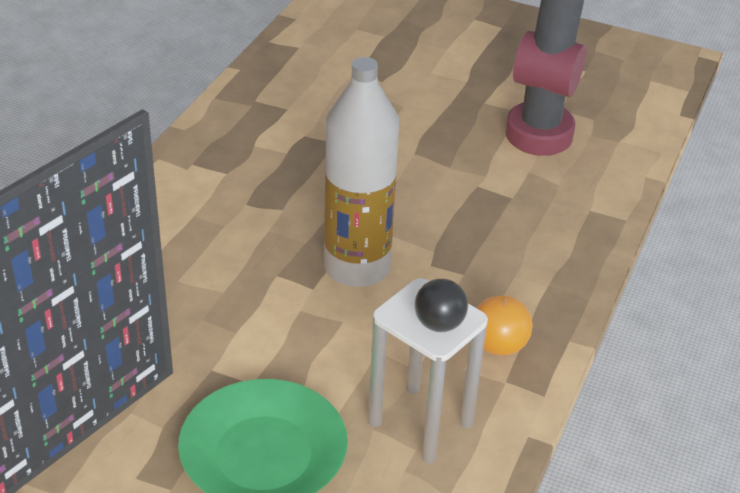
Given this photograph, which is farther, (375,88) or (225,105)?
(225,105)

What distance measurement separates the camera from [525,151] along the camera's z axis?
1890mm

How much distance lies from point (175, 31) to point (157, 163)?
1529 millimetres

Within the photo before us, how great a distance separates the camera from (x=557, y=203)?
1.807m

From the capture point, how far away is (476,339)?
1.392 metres

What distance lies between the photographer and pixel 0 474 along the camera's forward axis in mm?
1221

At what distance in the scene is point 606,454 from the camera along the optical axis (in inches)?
89.76

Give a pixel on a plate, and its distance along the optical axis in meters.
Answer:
(263,439), 1.458 meters

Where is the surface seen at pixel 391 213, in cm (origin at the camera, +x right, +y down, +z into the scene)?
(2.7, -4.1, 161.5)

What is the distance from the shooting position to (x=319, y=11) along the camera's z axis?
2181mm

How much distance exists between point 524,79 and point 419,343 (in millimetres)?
616

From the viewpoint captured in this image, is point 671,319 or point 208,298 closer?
point 208,298

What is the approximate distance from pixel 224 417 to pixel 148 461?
0.100m

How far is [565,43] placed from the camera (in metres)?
1.798

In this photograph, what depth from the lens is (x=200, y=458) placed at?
4.670 feet

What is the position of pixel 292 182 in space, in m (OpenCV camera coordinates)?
(-0.110, -0.090, 1.822)

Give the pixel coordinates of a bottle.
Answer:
(360,179)

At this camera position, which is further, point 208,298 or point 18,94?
point 18,94

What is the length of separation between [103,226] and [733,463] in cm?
146.7
